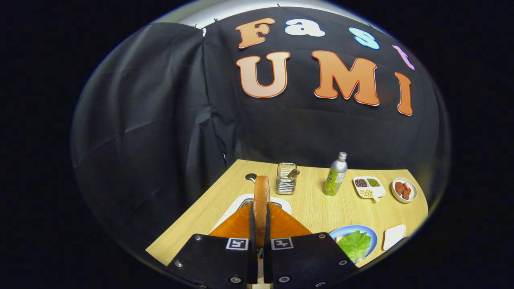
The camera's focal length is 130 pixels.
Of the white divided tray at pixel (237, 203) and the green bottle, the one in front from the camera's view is the white divided tray.
